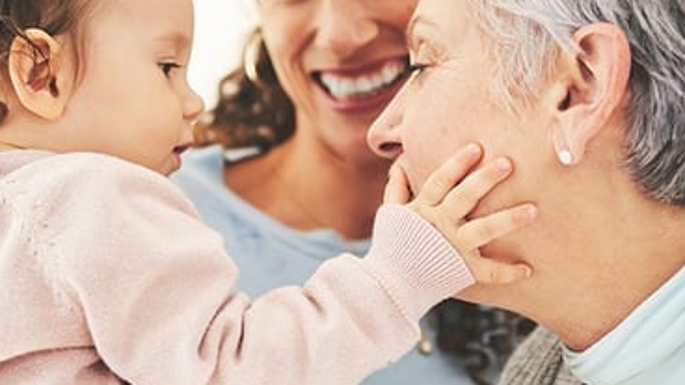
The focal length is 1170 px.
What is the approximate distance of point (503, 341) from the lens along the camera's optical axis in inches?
58.5

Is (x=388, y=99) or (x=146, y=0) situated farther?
(x=388, y=99)

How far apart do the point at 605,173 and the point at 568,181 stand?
38 millimetres

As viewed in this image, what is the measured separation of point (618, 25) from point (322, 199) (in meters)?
0.56

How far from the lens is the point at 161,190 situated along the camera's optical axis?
1.08 m

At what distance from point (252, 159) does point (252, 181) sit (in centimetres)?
8

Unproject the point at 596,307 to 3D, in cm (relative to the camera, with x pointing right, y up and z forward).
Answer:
(26, -12, 119)

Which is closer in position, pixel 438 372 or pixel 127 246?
pixel 127 246

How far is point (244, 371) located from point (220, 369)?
0.08 feet

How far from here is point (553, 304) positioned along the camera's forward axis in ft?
3.90

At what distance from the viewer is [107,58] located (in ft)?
3.73

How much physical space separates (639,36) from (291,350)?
0.45 meters

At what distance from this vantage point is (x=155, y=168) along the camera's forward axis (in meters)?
1.19

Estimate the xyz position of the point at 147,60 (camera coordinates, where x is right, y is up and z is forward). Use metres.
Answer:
(-0.19, 0.13, 1.16)

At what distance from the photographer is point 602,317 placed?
1192 millimetres

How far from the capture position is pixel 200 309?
1.02 metres

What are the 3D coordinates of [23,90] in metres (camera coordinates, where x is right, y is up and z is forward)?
(-0.30, 0.10, 1.10)

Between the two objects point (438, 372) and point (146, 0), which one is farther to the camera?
point (438, 372)

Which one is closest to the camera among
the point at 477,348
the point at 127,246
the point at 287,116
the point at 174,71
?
the point at 127,246

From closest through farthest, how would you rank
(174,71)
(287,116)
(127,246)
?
(127,246), (174,71), (287,116)

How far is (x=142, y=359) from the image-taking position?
3.31 feet

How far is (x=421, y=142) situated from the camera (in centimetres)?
119

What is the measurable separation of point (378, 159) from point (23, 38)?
1.88 feet
